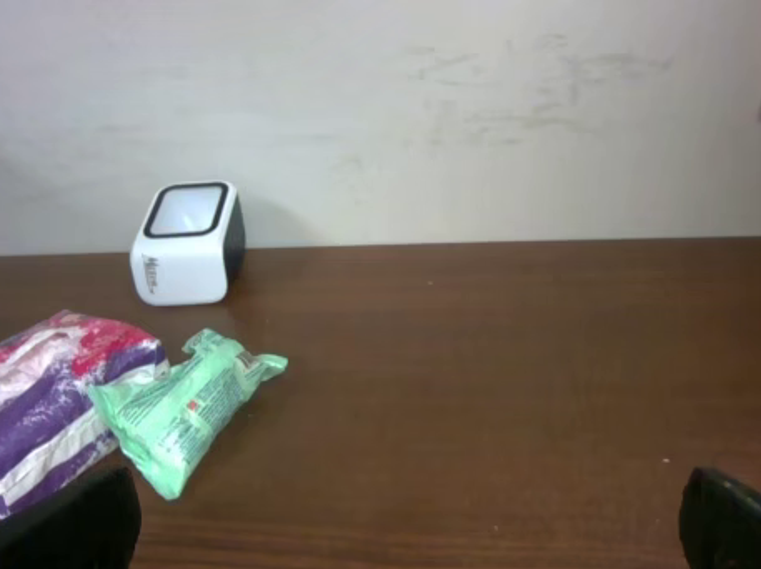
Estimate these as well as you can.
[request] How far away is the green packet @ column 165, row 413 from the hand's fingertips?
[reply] Roughly 27.0 cm
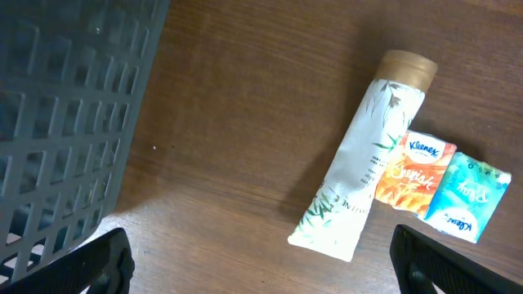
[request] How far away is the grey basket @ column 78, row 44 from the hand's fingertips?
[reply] Roughly 17.5 cm
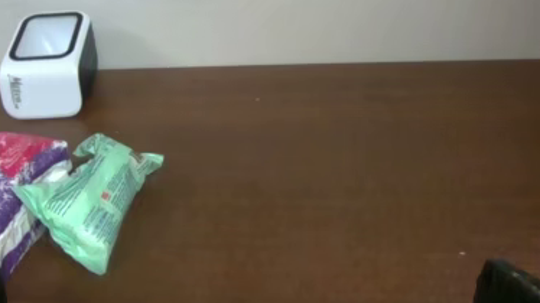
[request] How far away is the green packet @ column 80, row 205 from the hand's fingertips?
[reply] Roughly 26.1 cm
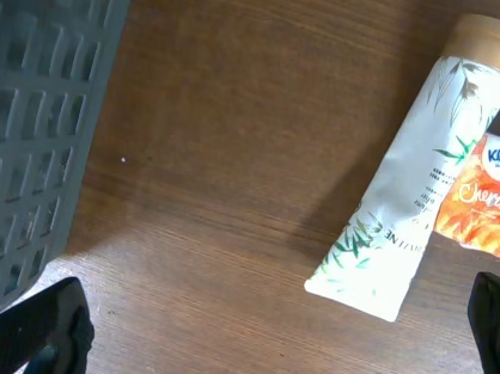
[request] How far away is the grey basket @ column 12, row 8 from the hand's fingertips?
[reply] Roughly 17.6 cm
